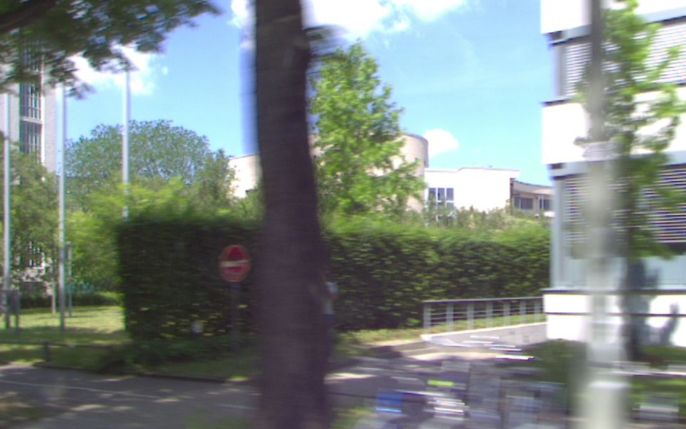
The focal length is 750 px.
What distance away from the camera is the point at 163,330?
1502 cm

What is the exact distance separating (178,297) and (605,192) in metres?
11.7

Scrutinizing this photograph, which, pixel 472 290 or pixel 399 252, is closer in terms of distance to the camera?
pixel 399 252

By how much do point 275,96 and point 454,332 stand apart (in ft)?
57.3

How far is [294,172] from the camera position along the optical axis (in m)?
5.83

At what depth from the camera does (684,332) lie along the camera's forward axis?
15195 mm

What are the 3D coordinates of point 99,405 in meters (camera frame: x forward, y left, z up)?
(10.13, 3.20, -2.45)

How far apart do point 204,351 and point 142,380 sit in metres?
2.30

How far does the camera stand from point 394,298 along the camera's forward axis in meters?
20.8

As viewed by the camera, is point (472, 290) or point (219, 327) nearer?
point (219, 327)

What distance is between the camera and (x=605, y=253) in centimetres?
462

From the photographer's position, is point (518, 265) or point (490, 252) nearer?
point (490, 252)

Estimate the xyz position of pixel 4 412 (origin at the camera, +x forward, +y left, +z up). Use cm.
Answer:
(951, 411, -235)

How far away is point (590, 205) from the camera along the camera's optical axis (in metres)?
4.69

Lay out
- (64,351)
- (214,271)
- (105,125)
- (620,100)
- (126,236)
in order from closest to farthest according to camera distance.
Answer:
(620,100)
(126,236)
(214,271)
(64,351)
(105,125)

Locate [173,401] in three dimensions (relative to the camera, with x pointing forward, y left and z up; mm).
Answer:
(10449, 2311, -2490)

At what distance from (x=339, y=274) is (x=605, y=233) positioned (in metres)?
14.6

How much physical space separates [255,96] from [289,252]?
122cm

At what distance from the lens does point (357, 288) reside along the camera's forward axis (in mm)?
19431

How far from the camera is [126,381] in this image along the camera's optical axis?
42.0 ft

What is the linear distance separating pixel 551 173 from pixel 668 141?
4.00 metres

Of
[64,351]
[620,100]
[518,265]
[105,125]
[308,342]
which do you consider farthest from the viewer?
[105,125]

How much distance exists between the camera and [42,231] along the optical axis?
1646 inches
